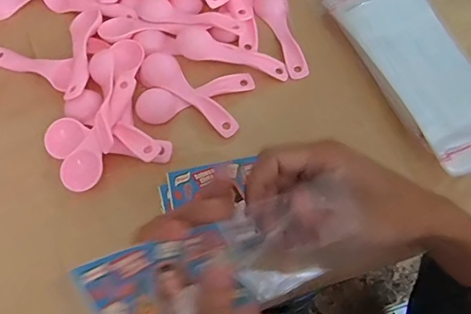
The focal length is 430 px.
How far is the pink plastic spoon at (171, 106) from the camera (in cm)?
40.9
